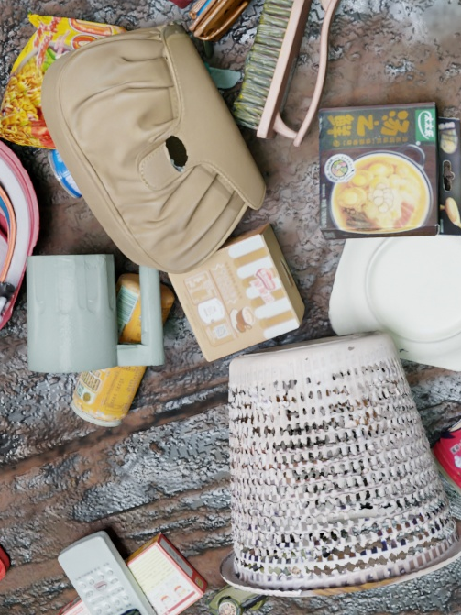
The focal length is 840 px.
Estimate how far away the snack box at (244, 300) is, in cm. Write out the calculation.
Edges: (185, 315), (290, 271)
Real size ≈ 10.7 cm
Size in the image = √((290 − 185)² + (315 − 271)²) = 114 px
Distance = focal length × real size ÷ size in the image = 840 × 10.7 ÷ 114 = 78.8 cm
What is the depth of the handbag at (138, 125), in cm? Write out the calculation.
Edges: (93, 42), (208, 257)
Real size ≈ 20.5 cm
Size in the image = √((208 − 93)² + (257 − 42)²) = 244 px
Distance = focal length × real size ÷ size in the image = 840 × 20.5 ÷ 244 = 70.6 cm
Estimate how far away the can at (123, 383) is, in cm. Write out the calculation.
Edges: (139, 275), (81, 418)
Real size ≈ 15.2 cm
Size in the image = √((139 − 81)² + (418 − 275)²) = 154 px
Distance = focal length × real size ÷ size in the image = 840 × 15.2 ÷ 154 = 82.9 cm
